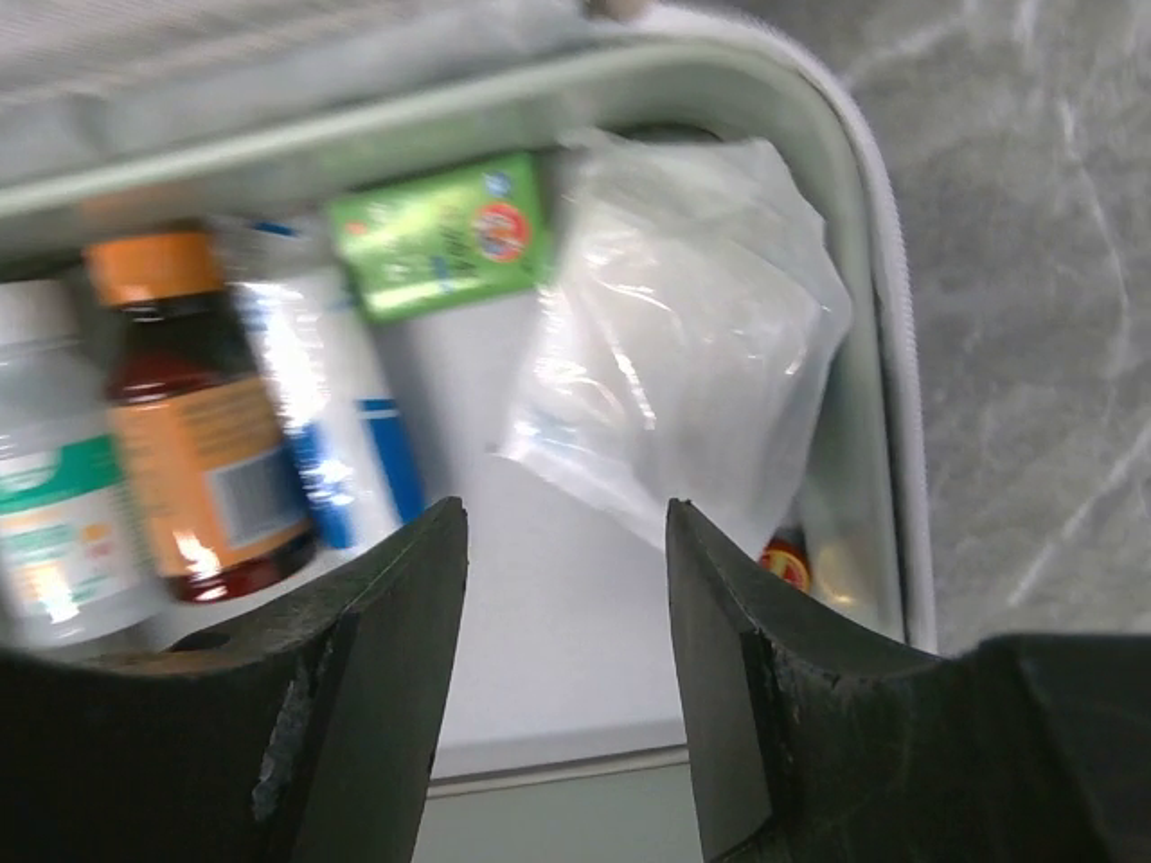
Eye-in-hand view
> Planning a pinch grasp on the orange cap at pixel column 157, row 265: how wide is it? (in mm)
16 mm
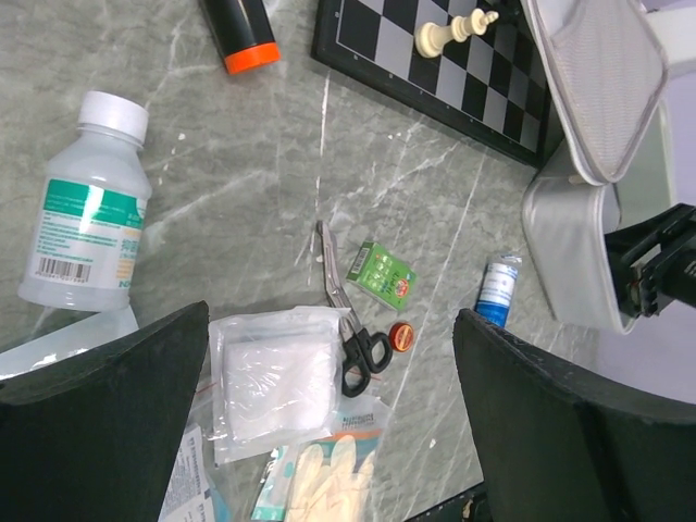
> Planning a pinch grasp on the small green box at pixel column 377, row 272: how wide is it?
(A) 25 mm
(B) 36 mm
(B)
